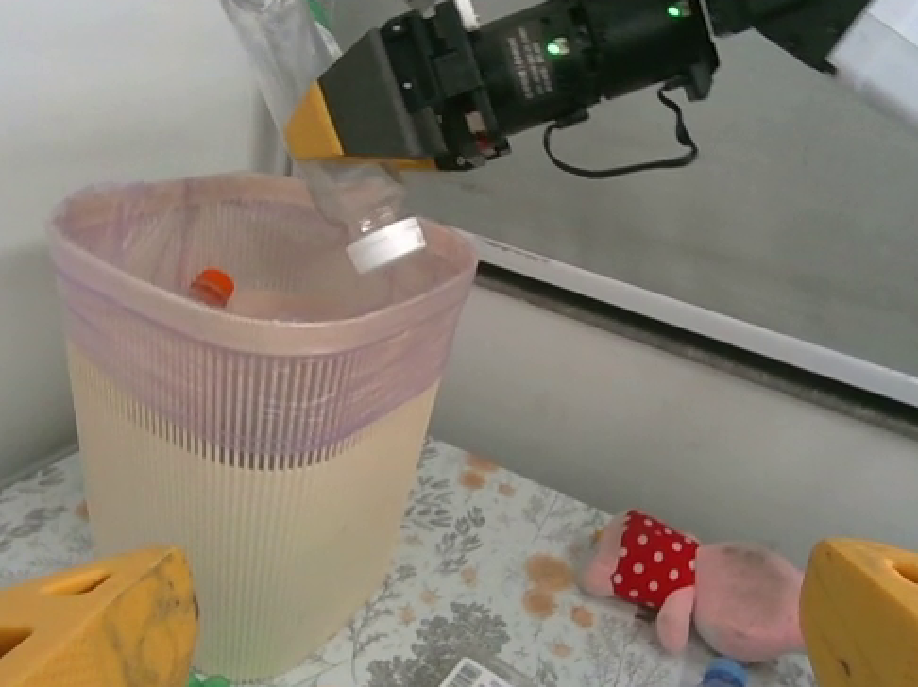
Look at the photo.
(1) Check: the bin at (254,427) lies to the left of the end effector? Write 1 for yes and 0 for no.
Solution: 1
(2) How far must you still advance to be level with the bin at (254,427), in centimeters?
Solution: ~28 cm.
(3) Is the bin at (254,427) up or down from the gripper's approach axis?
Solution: Down.
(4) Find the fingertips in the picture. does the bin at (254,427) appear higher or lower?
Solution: Higher.
